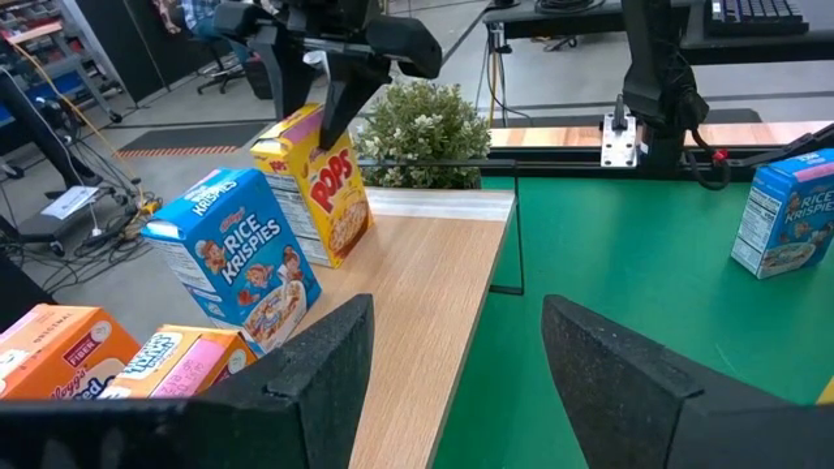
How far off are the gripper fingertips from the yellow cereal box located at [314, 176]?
About 257 millimeters.

